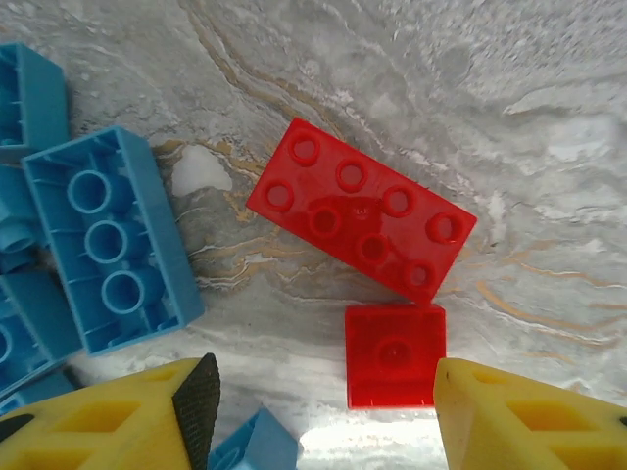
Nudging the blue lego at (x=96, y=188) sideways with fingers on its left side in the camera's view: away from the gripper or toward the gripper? toward the gripper
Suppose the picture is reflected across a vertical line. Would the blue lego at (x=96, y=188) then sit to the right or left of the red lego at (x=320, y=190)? right
